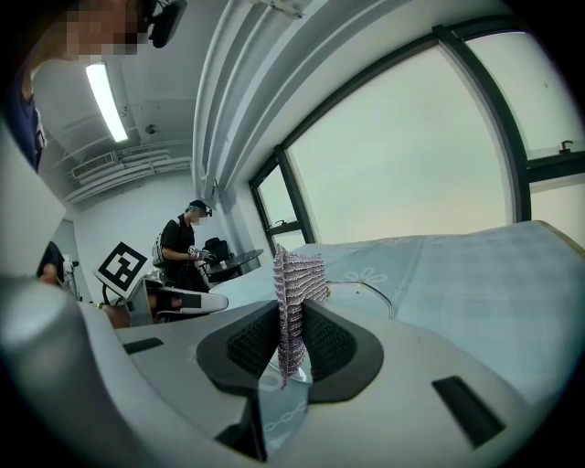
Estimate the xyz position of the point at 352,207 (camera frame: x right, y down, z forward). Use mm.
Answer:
(508, -193, 1075)

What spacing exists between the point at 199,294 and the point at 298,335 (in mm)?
148

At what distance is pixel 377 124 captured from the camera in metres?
0.694

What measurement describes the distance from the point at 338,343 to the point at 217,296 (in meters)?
0.179

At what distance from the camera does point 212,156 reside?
145.6cm

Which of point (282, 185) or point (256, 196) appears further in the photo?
point (256, 196)

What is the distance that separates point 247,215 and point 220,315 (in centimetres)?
217.4

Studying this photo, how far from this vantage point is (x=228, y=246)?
2764 mm

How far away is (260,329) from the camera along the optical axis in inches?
2.90

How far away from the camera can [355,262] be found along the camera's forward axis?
508 mm

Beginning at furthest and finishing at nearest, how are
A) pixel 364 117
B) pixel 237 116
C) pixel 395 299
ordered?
pixel 237 116 > pixel 364 117 > pixel 395 299

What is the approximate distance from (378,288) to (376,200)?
2.630 feet

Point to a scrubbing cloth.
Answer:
[297, 275]

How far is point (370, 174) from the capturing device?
86.8cm

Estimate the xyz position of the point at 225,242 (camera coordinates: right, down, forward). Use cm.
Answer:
(-138.7, 24.2, 273.8)

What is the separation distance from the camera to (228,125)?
3.481 feet

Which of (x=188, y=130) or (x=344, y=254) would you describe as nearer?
(x=344, y=254)

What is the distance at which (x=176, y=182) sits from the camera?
229.2 cm
